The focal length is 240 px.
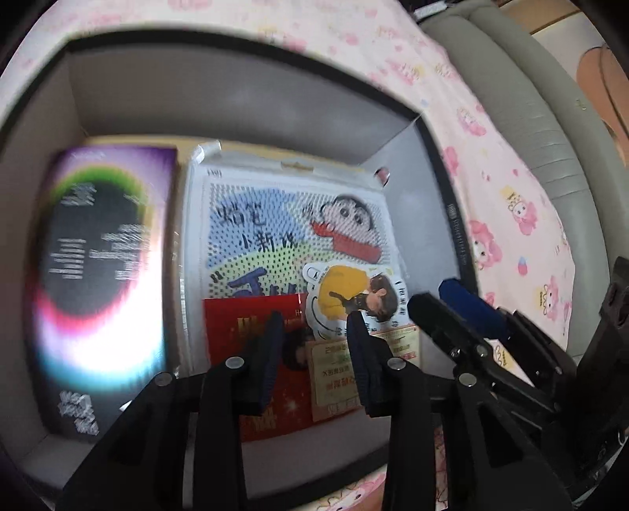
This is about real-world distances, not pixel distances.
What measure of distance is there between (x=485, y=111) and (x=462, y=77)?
0.207 m

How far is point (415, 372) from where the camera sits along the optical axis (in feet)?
0.210

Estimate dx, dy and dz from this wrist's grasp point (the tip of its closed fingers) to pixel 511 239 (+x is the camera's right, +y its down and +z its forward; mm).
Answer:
(397, -71, 234)

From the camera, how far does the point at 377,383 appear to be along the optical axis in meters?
0.063

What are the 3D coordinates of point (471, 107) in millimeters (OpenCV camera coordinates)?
(430, -408, 459)

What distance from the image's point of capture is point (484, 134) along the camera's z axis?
43.2 centimetres

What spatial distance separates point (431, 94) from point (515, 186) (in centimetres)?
29.9

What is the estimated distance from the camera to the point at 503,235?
1.208 ft

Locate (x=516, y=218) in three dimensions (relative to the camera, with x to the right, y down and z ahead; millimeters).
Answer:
(429, -83, 374)

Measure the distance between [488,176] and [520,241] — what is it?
0.508 ft

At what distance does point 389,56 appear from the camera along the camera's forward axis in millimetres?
441

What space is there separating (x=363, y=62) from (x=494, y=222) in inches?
16.33

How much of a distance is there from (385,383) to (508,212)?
20.30 inches

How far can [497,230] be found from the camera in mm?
372

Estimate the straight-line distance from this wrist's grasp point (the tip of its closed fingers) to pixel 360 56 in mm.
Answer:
529

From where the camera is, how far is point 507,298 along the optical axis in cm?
33.2

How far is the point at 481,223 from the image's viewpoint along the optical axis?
0.378m

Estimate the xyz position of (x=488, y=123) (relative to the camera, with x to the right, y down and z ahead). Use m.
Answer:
(0.478, -0.367, 0.456)

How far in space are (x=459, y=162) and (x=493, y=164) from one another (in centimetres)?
10.8

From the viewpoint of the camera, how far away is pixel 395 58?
1.474 feet
